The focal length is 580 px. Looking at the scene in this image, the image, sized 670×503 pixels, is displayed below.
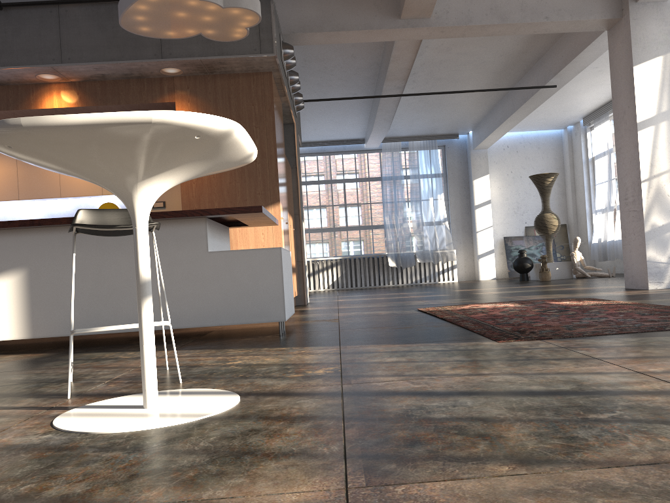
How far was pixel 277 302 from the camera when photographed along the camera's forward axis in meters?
4.29

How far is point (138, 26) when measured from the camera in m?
4.96

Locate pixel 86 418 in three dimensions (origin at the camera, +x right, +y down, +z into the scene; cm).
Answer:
(-92, 52, 195)

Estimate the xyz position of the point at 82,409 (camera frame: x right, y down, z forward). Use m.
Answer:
(-1.00, 0.53, 2.10)

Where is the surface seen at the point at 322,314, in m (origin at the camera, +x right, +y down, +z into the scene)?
(-0.41, 0.55, 6.40)

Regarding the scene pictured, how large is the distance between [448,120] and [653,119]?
294 inches

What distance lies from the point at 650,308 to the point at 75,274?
4.35 meters

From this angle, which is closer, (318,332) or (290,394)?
(290,394)

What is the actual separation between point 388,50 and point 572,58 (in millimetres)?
2876

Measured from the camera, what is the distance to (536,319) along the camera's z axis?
13.9ft

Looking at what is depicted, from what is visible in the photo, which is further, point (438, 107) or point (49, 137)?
point (438, 107)

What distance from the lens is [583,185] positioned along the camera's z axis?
15077 mm

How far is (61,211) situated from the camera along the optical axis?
7081 millimetres

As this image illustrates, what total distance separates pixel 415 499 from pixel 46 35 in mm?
6391

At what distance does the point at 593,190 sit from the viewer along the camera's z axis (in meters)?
15.0

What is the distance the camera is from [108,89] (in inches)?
250

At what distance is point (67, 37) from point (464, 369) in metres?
5.54

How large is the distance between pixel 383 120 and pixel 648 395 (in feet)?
34.6

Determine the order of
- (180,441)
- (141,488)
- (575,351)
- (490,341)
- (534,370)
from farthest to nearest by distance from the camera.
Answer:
(490,341) → (575,351) → (534,370) → (180,441) → (141,488)

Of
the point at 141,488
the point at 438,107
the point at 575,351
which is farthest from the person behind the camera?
the point at 438,107

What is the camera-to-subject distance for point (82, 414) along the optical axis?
2011 mm

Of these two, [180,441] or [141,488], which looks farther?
[180,441]

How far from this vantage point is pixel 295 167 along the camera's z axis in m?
8.65
